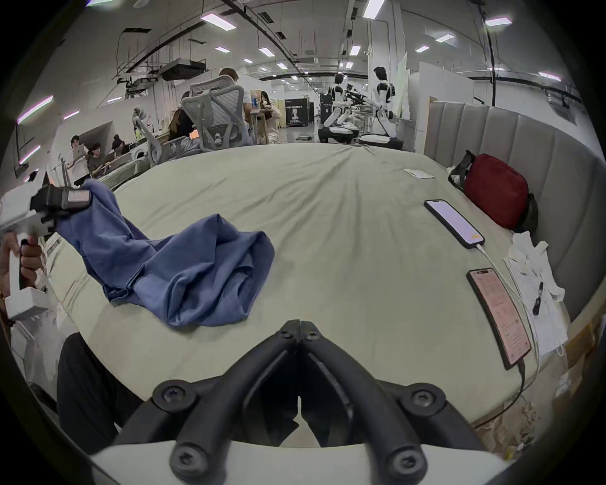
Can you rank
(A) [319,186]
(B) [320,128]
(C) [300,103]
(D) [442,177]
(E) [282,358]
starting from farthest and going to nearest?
(C) [300,103], (B) [320,128], (D) [442,177], (A) [319,186], (E) [282,358]

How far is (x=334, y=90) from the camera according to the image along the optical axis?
8.384 ft

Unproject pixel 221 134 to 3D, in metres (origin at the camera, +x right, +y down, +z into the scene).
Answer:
(-0.669, -0.889, 1.201)

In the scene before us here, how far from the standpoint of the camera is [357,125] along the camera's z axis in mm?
3352

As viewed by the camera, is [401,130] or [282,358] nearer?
[282,358]

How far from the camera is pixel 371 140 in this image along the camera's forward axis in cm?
235.9

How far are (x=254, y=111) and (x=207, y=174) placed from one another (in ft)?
4.133

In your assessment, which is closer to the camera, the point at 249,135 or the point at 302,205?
the point at 302,205

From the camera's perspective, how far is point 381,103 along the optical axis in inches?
77.60

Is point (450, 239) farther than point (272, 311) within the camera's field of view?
Yes

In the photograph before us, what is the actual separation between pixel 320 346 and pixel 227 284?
14.6 centimetres

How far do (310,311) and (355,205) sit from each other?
243 millimetres

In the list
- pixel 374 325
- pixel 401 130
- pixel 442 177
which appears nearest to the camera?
pixel 374 325

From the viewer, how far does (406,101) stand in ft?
7.289

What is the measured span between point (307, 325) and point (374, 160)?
70.5 centimetres

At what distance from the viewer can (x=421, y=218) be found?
314 mm

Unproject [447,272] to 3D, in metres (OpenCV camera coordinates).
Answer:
(0.212, 0.043, 0.208)

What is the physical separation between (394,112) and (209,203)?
3.349 meters

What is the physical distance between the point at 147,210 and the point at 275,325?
515mm

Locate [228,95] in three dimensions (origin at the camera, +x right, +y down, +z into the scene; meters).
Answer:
(-0.541, -1.068, 0.938)

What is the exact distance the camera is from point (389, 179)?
0.469 meters

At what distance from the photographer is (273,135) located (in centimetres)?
235.1

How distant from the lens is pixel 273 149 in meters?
0.817
